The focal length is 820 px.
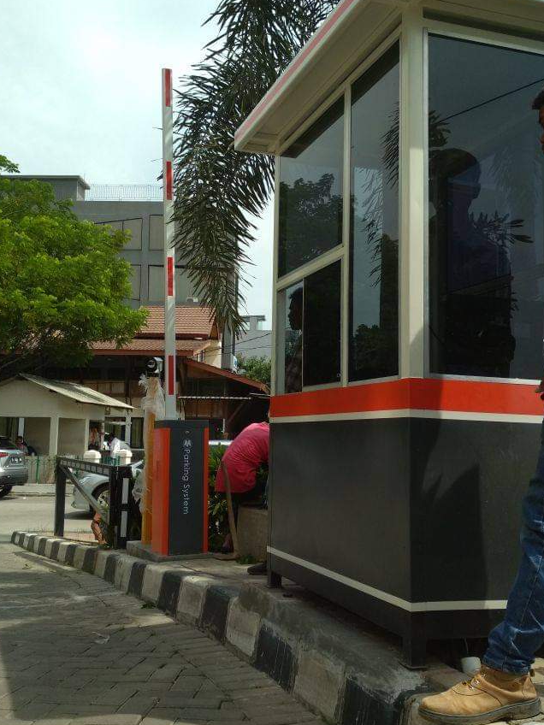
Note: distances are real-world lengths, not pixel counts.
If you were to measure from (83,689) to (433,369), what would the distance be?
7.83ft

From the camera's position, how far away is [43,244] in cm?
2901

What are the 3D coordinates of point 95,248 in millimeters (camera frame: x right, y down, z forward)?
(-6484, -4193, 29939)

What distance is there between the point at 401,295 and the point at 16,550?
29.1 feet

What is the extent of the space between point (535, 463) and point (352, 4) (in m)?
2.09

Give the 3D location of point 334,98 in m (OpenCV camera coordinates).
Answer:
(0.33, -1.37, 4.25)

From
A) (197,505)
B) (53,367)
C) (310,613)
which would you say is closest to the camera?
(310,613)

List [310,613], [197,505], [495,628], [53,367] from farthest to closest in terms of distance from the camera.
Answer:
[53,367]
[197,505]
[310,613]
[495,628]

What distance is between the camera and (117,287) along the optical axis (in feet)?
100

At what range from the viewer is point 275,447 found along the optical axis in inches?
189

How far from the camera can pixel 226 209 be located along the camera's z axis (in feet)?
26.4

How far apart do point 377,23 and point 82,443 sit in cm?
2870

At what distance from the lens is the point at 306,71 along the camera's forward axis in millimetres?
4131

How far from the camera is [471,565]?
128 inches

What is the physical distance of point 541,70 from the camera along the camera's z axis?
3697 millimetres

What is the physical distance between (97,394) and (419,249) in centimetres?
2857

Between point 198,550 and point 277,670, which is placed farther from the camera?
point 198,550

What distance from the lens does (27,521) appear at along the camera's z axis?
15116mm

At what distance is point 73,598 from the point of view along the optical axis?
6959 mm

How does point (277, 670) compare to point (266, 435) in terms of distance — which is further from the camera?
point (266, 435)

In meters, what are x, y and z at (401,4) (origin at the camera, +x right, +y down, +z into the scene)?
(0.55, -1.52, 3.46)

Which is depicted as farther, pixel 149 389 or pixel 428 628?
pixel 149 389

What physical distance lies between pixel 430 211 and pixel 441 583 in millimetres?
1500
